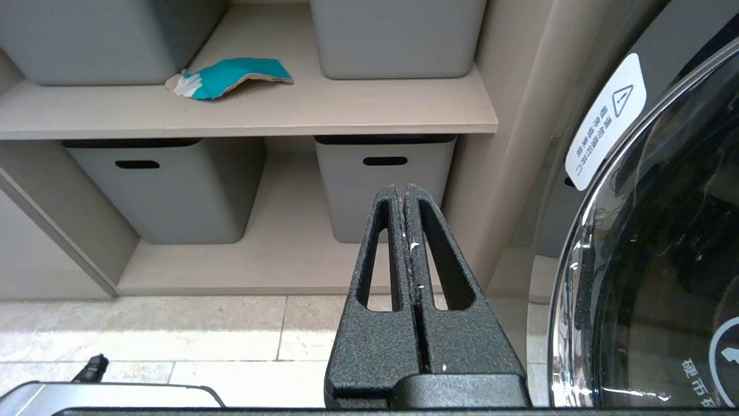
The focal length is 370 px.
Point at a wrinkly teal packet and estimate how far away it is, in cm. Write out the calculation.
Position in the image: (228, 77)
Opposite edges: (172, 89), (282, 65)
Apparent span = sqrt((282 - 172)^2 + (89 - 65)^2) = 113 px
Actual span: about 17.0 cm
Depth = focal length * actual span / apparent span = 370 * 17.0 / 113 = 55.7 cm
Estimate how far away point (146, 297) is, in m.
0.825
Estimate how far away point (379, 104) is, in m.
0.530
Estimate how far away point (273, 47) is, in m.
0.648
